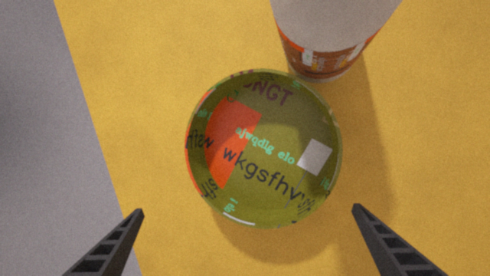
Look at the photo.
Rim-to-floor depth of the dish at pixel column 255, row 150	1.0 inches
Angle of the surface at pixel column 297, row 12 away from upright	28°
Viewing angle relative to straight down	16°
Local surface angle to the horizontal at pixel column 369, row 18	62°
